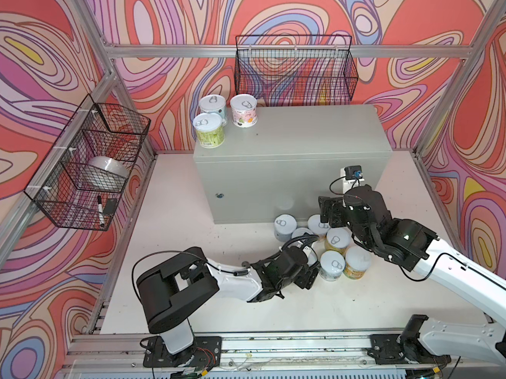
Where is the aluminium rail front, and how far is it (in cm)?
(263, 352), 76.2 cm
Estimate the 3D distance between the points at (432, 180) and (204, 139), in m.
0.994
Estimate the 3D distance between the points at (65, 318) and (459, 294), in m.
0.928
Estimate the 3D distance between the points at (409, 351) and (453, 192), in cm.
64.1
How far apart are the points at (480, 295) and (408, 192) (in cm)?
71.1
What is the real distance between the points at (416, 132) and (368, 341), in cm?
87.0
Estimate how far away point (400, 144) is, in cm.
128.4
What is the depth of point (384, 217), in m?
0.532
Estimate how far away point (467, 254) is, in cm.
98.3
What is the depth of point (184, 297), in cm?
45.3
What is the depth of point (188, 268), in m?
0.521
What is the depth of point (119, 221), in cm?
101.9
